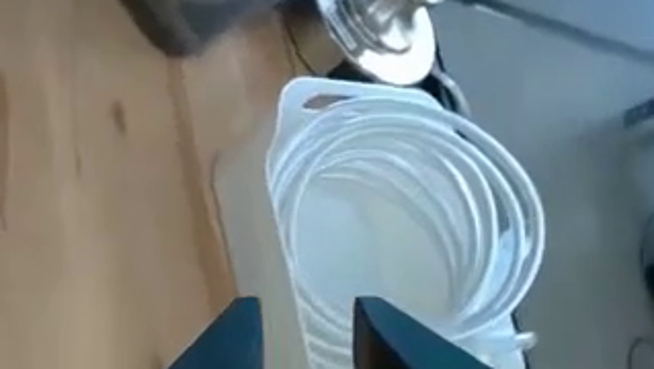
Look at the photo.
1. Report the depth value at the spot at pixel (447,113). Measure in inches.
Somewhere near 16.6 in.
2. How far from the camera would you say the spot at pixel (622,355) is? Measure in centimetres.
Its depth is about 233.2 cm.
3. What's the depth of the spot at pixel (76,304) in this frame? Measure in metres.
Close to 0.315 m.
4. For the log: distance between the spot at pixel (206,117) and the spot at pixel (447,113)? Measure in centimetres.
I'd say 14.8 cm.
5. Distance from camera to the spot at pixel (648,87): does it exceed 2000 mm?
Yep
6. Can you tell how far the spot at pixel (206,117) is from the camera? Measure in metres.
It's 0.411 m away.
